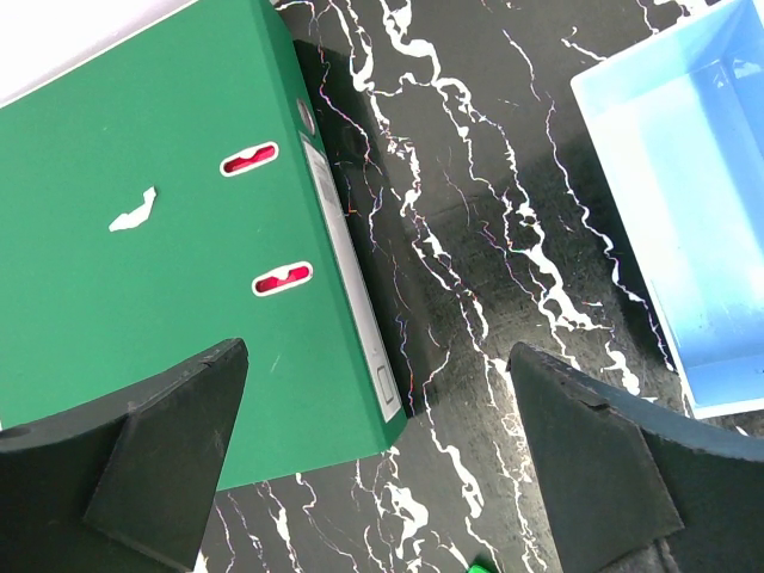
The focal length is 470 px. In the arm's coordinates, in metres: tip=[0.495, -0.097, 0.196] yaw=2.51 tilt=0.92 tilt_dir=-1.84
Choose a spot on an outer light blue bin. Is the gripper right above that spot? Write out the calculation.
Outer light blue bin: at (672, 108)
Spot straight below the gripper: (495, 314)
Gap right in the picture ≈ 0.100 m
Gap up in the picture ≈ 0.121 m
Picture right, in the arm's axes = (cos(yaw), sin(yaw)) = (cos(2.51), sin(2.51)) = (-0.807, 0.590)
Picture up, in the arm's axes = (-sin(yaw), cos(yaw)) = (-0.590, -0.807)
Move = gap right * picture right + gap up * picture up = 0.100 * (-0.807, 0.590) + 0.121 * (-0.590, -0.807) = (-0.152, -0.039) m
Goal = tip + move = (0.495, -0.097) + (-0.152, -0.039) = (0.343, -0.136) m
Length of the move = sqrt((-0.152)^2 + (-0.039)^2) = 0.157 m
Lined up (within 0.02 m)? 0.157 >= 0.02, so no
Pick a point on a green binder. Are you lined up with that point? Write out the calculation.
Green binder: at (155, 245)
Spot straight below the gripper: (495, 314)
Gap right in the picture ≈ -0.205 m
Gap up in the picture ≈ 0.043 m
Picture right, in the arm's axes = (cos(yaw), sin(yaw)) = (cos(2.51), sin(2.51)) = (-0.807, 0.590)
Picture up, in the arm's axes = (-sin(yaw), cos(yaw)) = (-0.590, -0.807)
Move = gap right * picture right + gap up * picture up = -0.205 * (-0.807, 0.590) + 0.043 * (-0.590, -0.807) = (0.140, -0.156) m
Goal = tip + move = (0.495, -0.097) + (0.140, -0.156) = (0.635, -0.253) m
Length of the move = sqrt(0.140^2 + (-0.156)^2) = 0.210 m
Lined up (within 0.02 m)? 0.210 >= 0.02, so no
